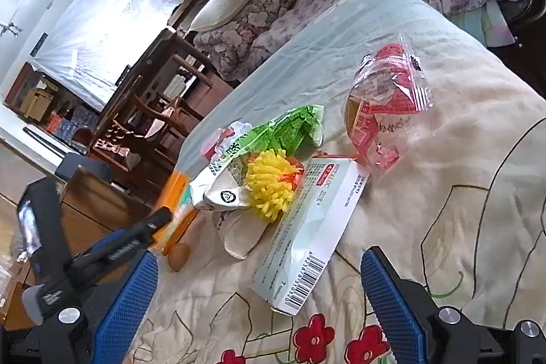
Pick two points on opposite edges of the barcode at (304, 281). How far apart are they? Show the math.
Real size ~ 3.2 cm
Opposite edges: (291, 306), (318, 258)
Size in the image = sqrt((318 - 291)**2 + (306 - 258)**2) = 55 px
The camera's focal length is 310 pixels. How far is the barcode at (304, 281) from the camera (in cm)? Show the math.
Depth = focal length * real size / size in the image = 310 * 3.2 / 55 = 18.0 cm
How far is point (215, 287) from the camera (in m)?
0.25
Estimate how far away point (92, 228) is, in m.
1.11
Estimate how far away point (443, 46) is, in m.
0.20
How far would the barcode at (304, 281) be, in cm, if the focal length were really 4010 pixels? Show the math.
Depth = focal length * real size / size in the image = 4010 * 3.2 / 55 = 233.3 cm
